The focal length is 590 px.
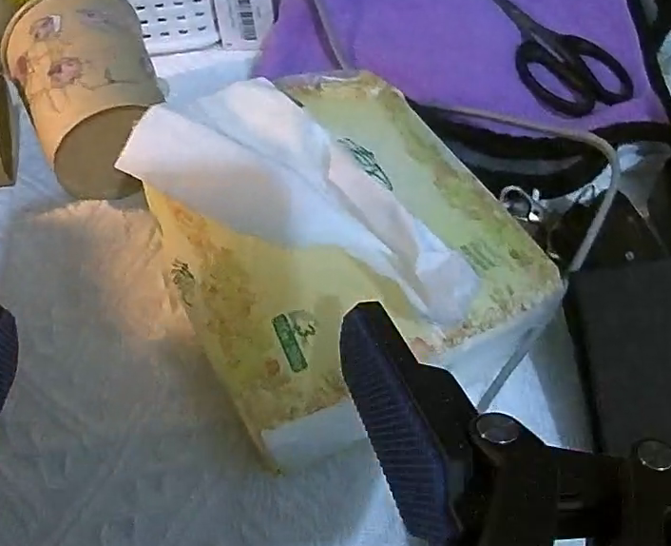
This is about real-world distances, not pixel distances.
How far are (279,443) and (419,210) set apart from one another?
0.265 ft

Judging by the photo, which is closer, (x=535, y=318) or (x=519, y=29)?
(x=535, y=318)

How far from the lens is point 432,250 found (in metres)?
0.143

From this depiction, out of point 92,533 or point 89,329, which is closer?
point 92,533

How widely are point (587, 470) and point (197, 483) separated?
4.78 inches

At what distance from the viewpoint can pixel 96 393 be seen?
7.30 inches

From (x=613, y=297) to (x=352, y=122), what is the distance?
10.9 centimetres

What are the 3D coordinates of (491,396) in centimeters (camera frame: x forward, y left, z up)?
(17.2, -4.9, -3.8)

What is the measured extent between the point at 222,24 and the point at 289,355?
233 millimetres

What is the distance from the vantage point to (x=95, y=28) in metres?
0.221

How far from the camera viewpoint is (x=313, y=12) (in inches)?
10.88

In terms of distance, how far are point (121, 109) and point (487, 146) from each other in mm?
150

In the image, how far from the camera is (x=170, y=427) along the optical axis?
0.593ft

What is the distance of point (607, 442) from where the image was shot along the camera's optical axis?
161mm

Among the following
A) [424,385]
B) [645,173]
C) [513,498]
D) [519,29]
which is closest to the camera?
[513,498]

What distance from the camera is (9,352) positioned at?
0.342 ft

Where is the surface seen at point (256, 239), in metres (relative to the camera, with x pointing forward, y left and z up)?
(0.153, 0.021, 0.009)

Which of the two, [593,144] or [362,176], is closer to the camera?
[362,176]

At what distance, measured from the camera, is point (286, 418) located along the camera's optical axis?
0.139 m

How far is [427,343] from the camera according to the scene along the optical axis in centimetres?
14.6

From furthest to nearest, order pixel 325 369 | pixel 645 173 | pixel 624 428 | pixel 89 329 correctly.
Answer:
1. pixel 645 173
2. pixel 89 329
3. pixel 624 428
4. pixel 325 369

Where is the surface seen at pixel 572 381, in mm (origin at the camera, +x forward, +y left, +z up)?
(191, -84, -40)

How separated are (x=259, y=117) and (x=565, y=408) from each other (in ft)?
0.458
